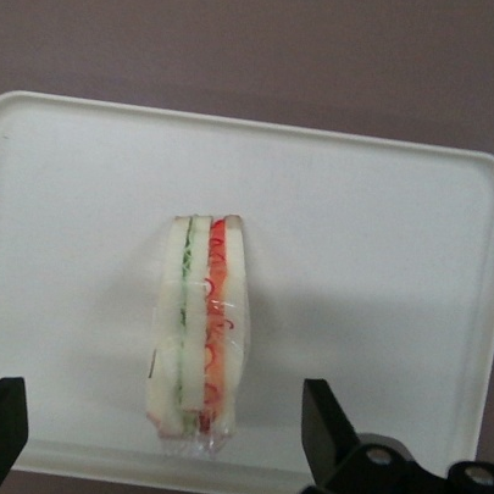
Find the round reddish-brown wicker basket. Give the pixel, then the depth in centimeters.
I don't see the round reddish-brown wicker basket anywhere in the frame.
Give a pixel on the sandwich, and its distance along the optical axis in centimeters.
(201, 331), 24.6 cm
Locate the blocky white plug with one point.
I can't tell, because I don't see any blocky white plug.
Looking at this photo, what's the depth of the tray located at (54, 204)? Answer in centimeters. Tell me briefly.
The depth is 32.6 cm.
